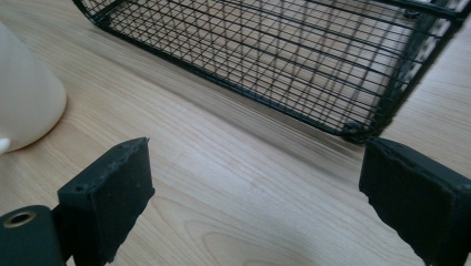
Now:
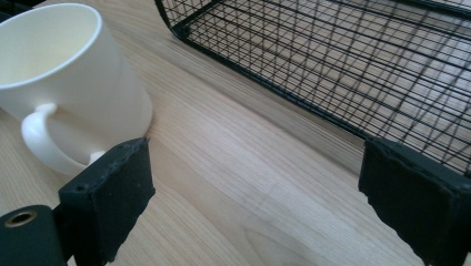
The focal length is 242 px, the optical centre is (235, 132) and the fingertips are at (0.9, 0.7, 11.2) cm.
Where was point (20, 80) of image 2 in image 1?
out of view
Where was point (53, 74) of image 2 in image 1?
out of view
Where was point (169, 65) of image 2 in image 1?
[88, 54]
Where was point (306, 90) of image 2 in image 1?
[239, 75]
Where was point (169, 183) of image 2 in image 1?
[81, 163]
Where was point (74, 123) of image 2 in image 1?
out of view
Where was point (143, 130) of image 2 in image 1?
[57, 117]
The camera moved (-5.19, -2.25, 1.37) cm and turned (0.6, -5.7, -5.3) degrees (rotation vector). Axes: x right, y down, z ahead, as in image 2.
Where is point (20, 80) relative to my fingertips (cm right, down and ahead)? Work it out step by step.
In image 1: out of view, so can't triangulate
Depth by eye ≈ 17.2 cm
Right of the camera ≈ -15.4 cm
Down from the camera ≈ -3.8 cm
From the fingertips = (right, down, depth) - fingertips = (-15.4, -3.8, 17.2) - (0.9, 0.7, 11.2) = (-16.3, -4.5, 6.0) cm
If I closed now, would that point be between the fingertips? no
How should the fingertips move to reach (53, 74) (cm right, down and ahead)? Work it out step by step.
In image 1: out of view, so can't triangulate
Depth by eye ≈ 12.6 cm
Right of the camera = (x - centre x) × depth / focal length = (53 - 235) × 12.6 / 242 = -9.5 cm
Down from the camera = (y - centre y) × depth / focal length = (74 - 132) × 12.6 / 242 = -3.0 cm
From the fingertips = (right, down, depth) - fingertips = (-9.5, -3.0, 12.6) - (0.9, 0.7, 11.2) = (-10.4, -3.7, 1.4) cm
If I closed now, would that point be between the fingertips? no
